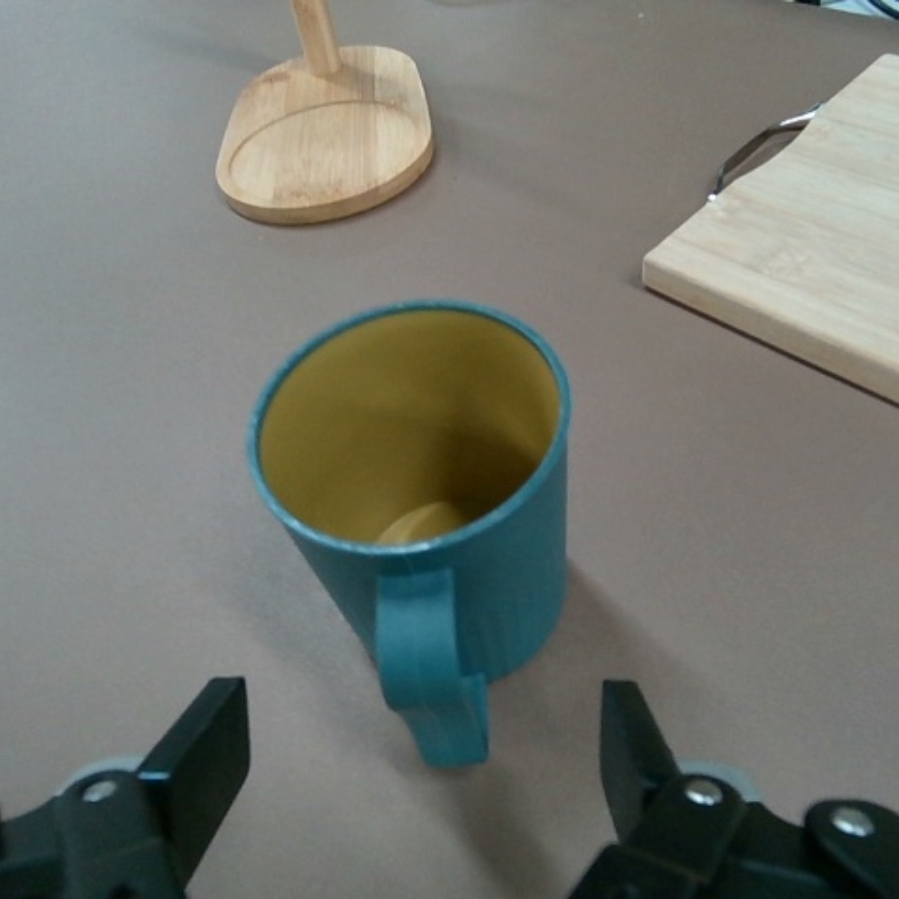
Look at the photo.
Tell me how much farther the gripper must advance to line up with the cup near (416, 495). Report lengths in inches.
4.5

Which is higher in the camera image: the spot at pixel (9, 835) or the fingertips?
The fingertips

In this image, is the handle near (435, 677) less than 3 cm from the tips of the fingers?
Yes

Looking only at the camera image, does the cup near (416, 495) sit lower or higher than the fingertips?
Higher

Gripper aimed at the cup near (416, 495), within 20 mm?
No

